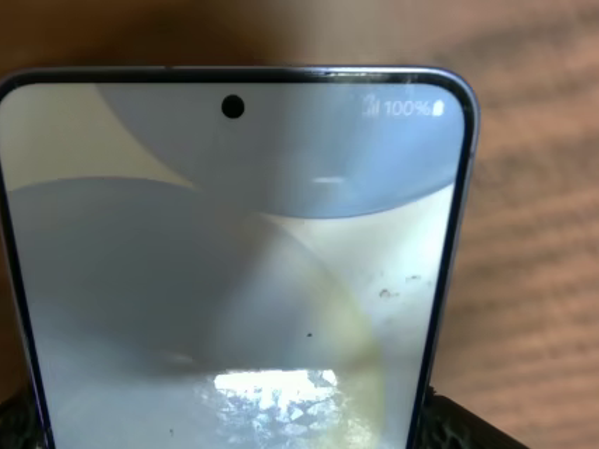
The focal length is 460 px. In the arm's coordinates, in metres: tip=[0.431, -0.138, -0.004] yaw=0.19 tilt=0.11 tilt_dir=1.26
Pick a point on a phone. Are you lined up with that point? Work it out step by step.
Phone: at (232, 198)
Spot straight below the gripper: (233, 414)
Gap right in the image ≈ -0.001 m
Gap up in the image ≈ 0.048 m
Image right, in the arm's axes = (cos(yaw), sin(yaw)) = (cos(0.19), sin(0.19)) = (0.982, 0.189)
Image up, in the arm's axes = (-sin(yaw), cos(yaw)) = (-0.189, 0.982)
Move = gap right · image right + gap up · image up = -0.001 · (0.982, 0.189) + 0.048 · (-0.189, 0.982) = (-0.010, 0.047) m
New position = tip + move = (0.431, -0.138) + (-0.010, 0.047) = (0.421, -0.091) m
Distance to move = √((-0.010)² + 0.047²) = 0.048 m
Lined up (within 0.02 m)? 0.048 ≥ 0.02, so no
